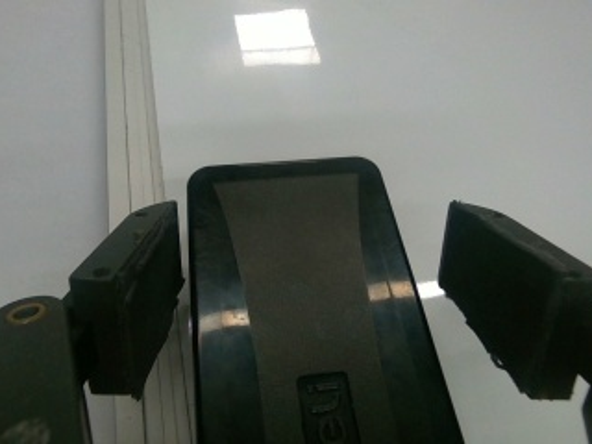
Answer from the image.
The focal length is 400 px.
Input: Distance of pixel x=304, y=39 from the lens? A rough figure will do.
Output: 7 inches
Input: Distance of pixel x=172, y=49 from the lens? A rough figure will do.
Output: 6 inches
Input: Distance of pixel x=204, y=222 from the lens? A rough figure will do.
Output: 3 inches
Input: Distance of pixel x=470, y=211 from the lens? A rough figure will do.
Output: 3 inches
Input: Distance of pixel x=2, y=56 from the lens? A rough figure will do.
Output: 6 inches
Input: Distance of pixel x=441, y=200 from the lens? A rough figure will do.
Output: 6 inches
